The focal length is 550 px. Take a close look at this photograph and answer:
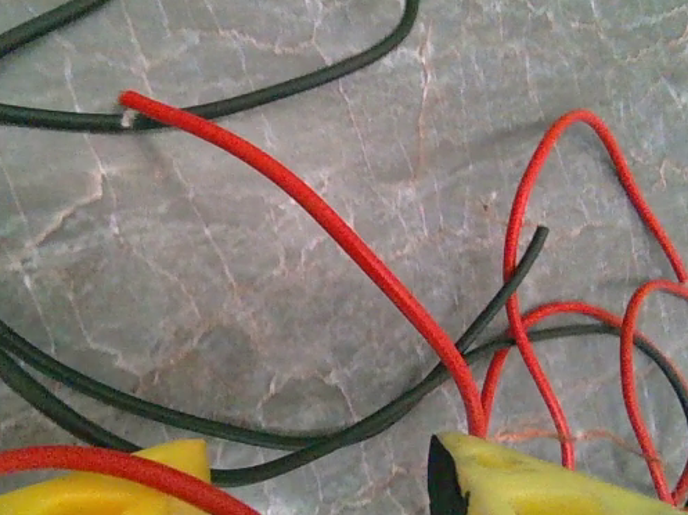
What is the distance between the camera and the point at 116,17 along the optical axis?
10.5 centimetres

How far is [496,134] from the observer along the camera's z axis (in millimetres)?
157

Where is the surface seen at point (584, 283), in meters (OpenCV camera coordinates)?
(0.077, 0.008, 0.179)

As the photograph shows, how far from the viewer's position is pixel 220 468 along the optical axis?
0.391 feet

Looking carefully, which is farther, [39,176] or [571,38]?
[571,38]

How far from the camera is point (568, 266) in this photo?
17.5 centimetres

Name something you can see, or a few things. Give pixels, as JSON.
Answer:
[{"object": "red wire", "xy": [332, 226]}]

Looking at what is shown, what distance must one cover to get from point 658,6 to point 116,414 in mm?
212

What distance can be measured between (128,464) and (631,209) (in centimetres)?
17.9

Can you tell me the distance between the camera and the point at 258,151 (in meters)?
0.111

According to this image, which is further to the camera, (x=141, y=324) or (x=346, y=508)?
(x=346, y=508)

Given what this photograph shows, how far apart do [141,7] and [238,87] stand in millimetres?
25

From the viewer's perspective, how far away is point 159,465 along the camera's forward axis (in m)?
0.073

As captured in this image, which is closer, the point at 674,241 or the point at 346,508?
the point at 346,508

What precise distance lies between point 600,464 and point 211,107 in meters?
0.170

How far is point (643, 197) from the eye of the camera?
0.632 ft

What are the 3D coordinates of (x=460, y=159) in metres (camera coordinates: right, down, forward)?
(0.031, -0.027, 0.151)

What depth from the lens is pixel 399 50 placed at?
0.139 meters
